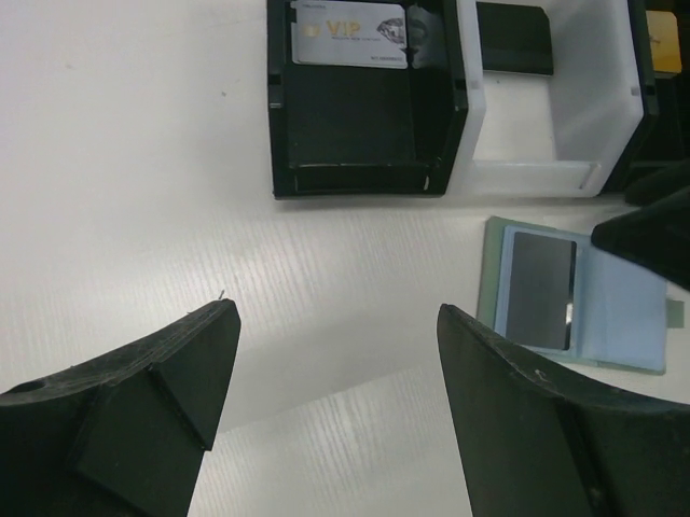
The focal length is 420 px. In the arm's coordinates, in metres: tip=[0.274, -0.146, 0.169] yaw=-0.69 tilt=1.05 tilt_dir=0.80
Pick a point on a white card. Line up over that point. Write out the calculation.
White card: pixel (334, 32)
Spot straight below the gripper: (314, 313)
Error right in the image ~ 0.013 m
Error up in the image ~ 0.227 m
Image right, in the arm's axes = (cos(yaw), sin(yaw)) = (cos(-0.69), sin(-0.69)) = (0.771, -0.637)
Image up, in the arm's axes = (-sin(yaw), cos(yaw)) = (0.637, 0.771)
Move = error right * image right + error up * image up = 0.013 * (0.771, -0.637) + 0.227 * (0.637, 0.771) = (0.155, 0.167) m
Target = tip + move = (0.274, -0.146) + (0.155, 0.167) = (0.429, 0.021) m
Distance to move = sqrt(0.155**2 + 0.167**2) = 0.228 m
Lined up already (within 0.02 m)? 0.228 >= 0.02, so no
